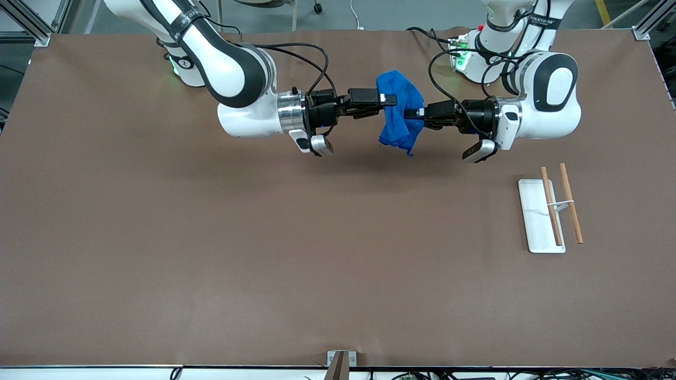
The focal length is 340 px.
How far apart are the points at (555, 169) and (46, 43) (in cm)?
199.6
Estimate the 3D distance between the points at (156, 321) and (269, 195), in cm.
49.9
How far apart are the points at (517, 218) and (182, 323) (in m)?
1.079
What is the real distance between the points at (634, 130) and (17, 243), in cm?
210.1
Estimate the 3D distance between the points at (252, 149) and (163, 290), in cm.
52.8
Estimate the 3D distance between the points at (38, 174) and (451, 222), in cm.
140.9
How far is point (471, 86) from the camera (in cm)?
128.5
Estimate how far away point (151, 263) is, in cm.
107.4
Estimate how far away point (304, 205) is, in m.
1.133
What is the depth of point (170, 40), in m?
1.092
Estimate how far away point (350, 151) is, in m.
1.201
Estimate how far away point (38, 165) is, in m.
1.201
